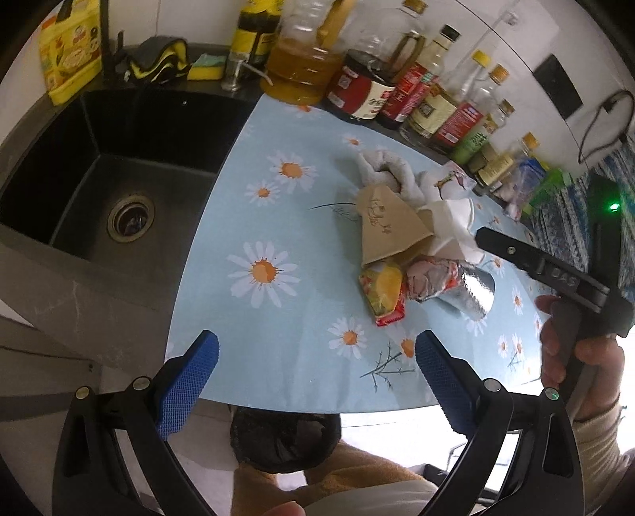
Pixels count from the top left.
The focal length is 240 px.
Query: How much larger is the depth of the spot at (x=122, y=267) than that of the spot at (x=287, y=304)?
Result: roughly 10.8 cm
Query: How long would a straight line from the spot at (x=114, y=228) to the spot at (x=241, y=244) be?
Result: roughly 34.9 cm
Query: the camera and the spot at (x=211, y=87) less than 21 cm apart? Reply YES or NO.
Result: NO
